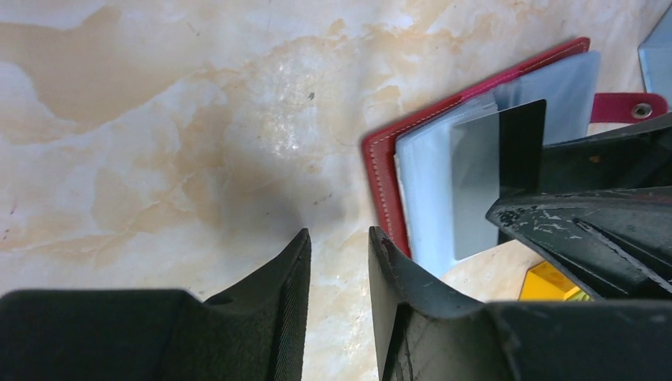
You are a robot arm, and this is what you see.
the red cover seen at [379, 142] lateral side relative to the gripper: Right.
remaining stroke from the gripper tips to the red cover seen at [379, 142]: 34 mm.
